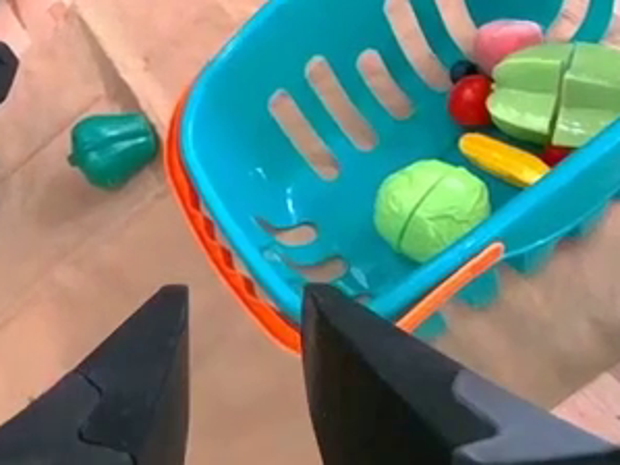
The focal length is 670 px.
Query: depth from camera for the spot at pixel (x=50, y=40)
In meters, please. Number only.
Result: 0.551
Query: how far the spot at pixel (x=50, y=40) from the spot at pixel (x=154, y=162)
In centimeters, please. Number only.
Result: 19.9
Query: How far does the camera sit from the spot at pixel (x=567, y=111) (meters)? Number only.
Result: 0.324
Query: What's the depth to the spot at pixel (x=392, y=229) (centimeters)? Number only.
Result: 32.8
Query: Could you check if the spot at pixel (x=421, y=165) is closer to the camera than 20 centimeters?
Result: No.
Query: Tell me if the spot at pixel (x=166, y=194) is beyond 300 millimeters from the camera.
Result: Yes.
